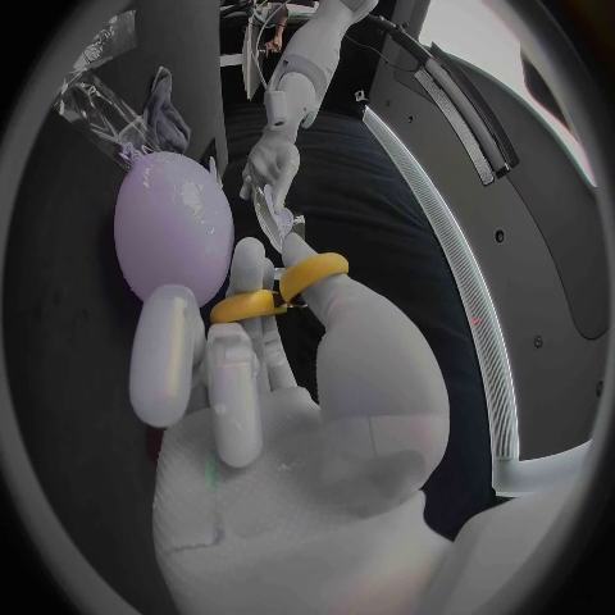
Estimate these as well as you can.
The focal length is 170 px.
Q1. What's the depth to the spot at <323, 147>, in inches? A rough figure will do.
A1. ~59 in

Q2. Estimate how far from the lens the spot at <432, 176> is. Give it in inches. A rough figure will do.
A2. ~47 in

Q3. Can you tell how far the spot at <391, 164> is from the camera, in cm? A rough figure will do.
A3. ~165 cm

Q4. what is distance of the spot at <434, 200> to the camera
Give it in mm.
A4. ~1224 mm

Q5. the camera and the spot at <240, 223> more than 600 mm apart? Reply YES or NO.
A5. YES

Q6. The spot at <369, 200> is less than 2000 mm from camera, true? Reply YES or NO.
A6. YES

